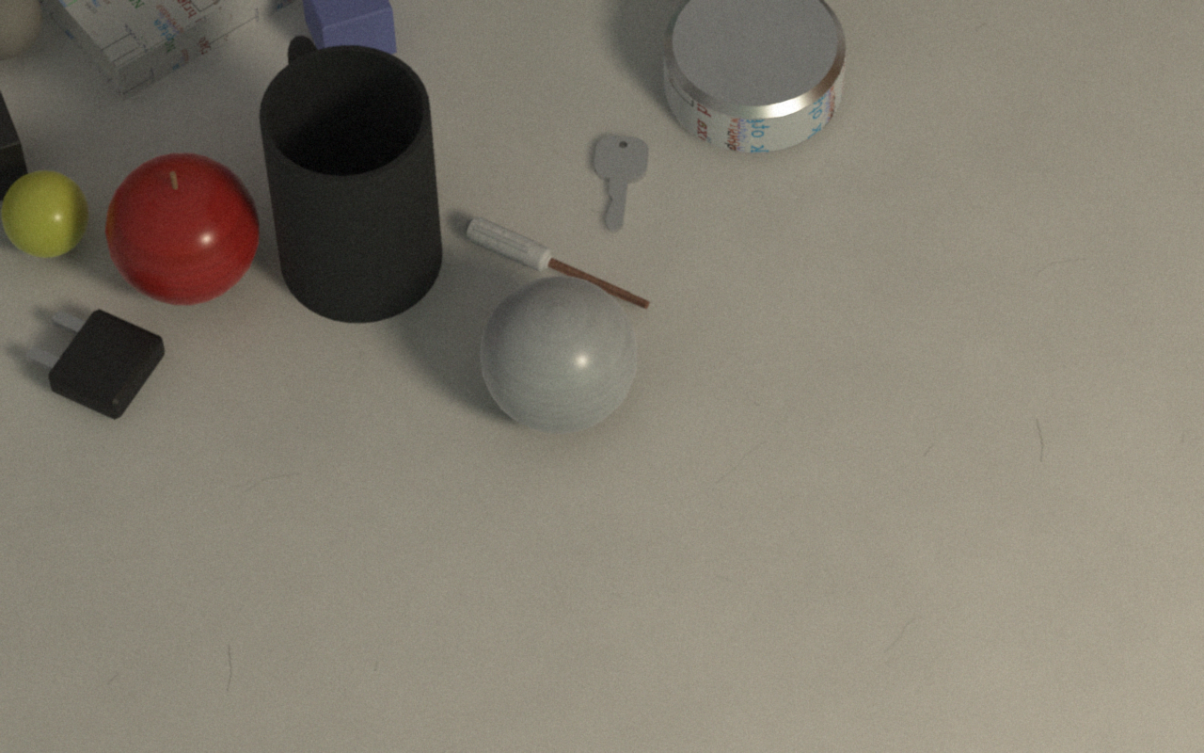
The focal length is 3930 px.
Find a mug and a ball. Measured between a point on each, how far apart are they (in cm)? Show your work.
Mug: pixel (359, 219), depth ≈ 172.3 cm
Ball: pixel (45, 214), depth ≈ 178.2 cm
Gap in the image plane ≈ 14.6 cm
Depth gap = 178.2 - 172.3 = 5.9 cm
Total distance = √(gap in the image plane² + depth gap²) = √(14.6² + 5.9²) = 15.7 cm
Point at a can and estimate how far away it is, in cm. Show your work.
Location: (754, 71)
Edges: (664, 76), (844, 76)
Apparent size = 844 - 664 = 180 px
Actual size ≈ 8.3 cm
Distance = focal length × actual size / apparent size = 3930 × 8.3 / 180 = 181.2 cm
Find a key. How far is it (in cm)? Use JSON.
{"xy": [620, 171], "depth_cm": 183.1}
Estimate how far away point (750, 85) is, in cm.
181.7
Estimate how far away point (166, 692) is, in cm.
168.6
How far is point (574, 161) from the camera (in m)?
1.839
